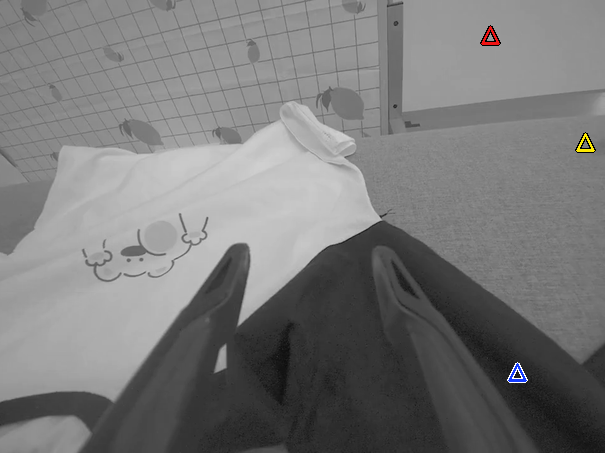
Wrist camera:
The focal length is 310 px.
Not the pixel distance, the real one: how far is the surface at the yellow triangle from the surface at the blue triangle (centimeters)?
23.1 cm

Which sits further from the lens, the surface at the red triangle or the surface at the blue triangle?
the surface at the red triangle

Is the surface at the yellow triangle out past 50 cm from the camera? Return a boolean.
false

